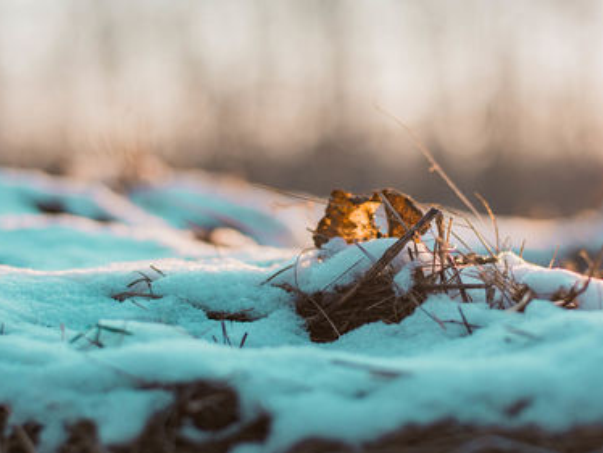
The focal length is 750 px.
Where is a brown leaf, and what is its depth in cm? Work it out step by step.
Location: (363, 216)
Opposite edges: (316, 228), (418, 208)
Size in the image = sqrt((418 - 316)^2 + (228 - 208)^2) = 104 px
Actual size ≈ 5.2 cm
Depth = focal length * actual size / size in the image = 750 * 5.2 / 104 = 37.5 cm
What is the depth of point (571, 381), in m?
0.246
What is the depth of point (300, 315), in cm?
35.5
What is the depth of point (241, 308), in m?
0.358
